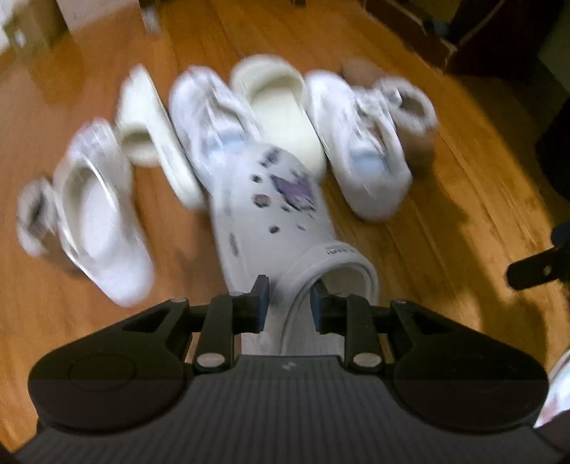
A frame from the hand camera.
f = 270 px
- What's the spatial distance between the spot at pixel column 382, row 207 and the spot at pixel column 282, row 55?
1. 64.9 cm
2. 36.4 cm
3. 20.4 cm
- 2
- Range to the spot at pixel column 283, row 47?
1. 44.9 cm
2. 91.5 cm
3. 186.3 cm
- 1
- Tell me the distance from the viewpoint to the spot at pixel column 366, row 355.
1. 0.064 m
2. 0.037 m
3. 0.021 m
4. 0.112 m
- 1
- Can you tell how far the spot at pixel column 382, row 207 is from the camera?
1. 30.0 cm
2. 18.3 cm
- 1
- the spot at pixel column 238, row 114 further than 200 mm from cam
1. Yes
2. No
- 1
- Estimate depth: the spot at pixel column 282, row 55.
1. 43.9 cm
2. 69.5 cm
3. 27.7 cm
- 1
